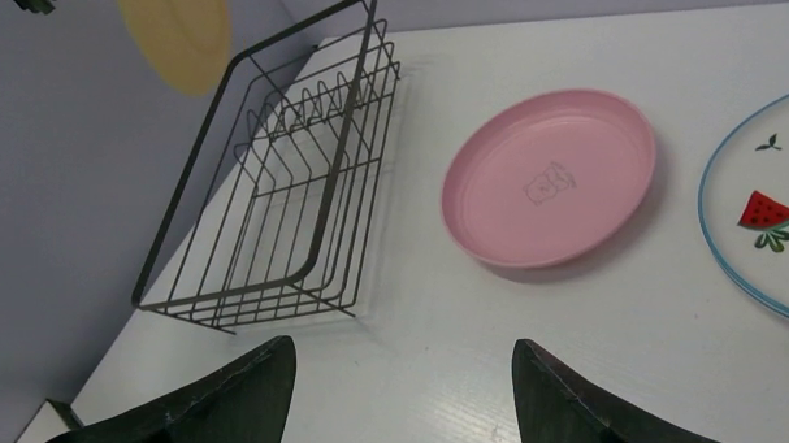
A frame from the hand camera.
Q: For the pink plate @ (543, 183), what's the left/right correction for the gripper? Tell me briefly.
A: Roughly 4.7 inches to the right for the pink plate @ (543, 183).
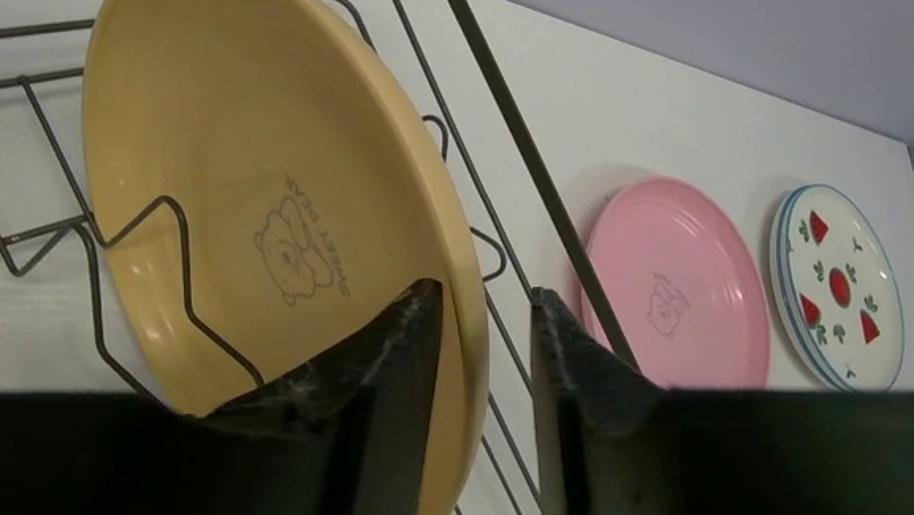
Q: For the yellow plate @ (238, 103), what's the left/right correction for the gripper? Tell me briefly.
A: Roughly 3.2 inches to the left for the yellow plate @ (238, 103).
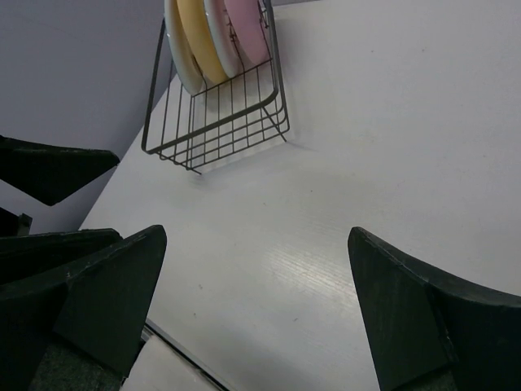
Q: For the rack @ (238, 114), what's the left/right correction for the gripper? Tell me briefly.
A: Roughly 1.5 inches to the left for the rack @ (238, 114).
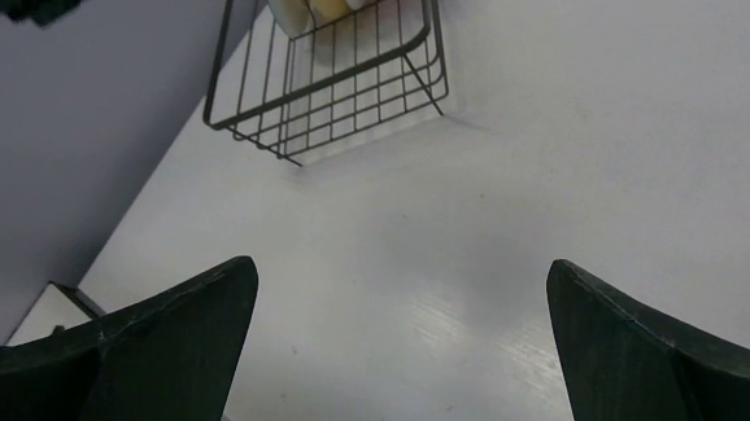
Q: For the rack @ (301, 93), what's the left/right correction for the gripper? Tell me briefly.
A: Roughly 4.2 inches to the left for the rack @ (301, 93).
